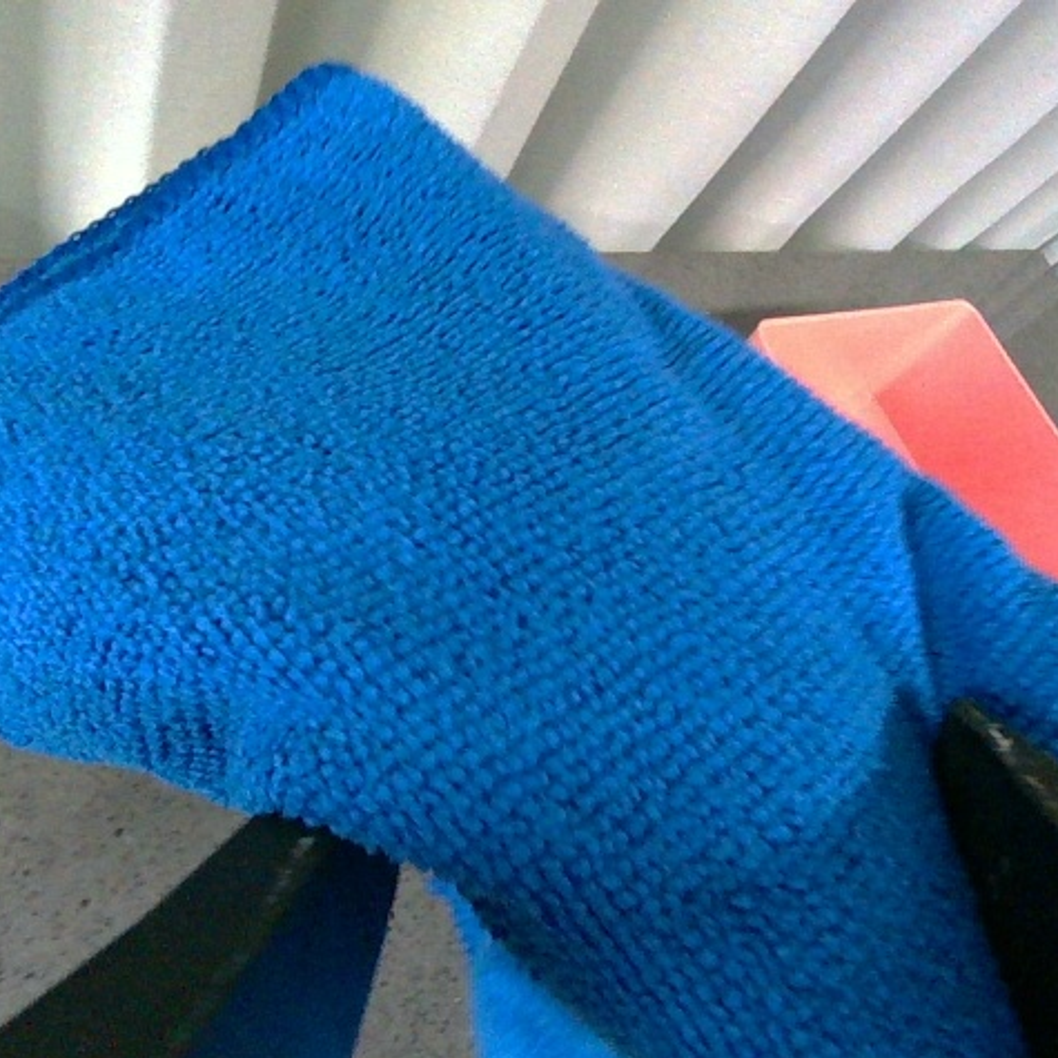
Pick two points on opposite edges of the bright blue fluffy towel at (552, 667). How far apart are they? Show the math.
True size ≈ 13.1 cm
Endpoints: (13, 283), (1000, 986)
Size in pixels = √((1000 - 13)² + (986 - 283)²) = 1212 px
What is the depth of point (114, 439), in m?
0.090
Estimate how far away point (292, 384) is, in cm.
9.6
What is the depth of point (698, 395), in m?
0.109
